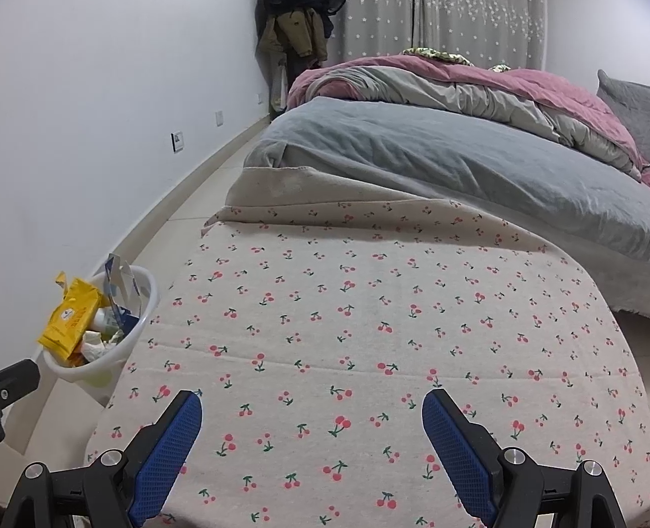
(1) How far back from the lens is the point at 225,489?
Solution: ~162 mm
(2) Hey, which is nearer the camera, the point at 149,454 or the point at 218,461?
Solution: the point at 149,454
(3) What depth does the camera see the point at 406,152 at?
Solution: ~399 mm
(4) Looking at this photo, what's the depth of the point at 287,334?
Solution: ~277 mm
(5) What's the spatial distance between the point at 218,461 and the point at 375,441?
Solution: ~117 mm
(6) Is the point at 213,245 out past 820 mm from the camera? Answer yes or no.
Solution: no
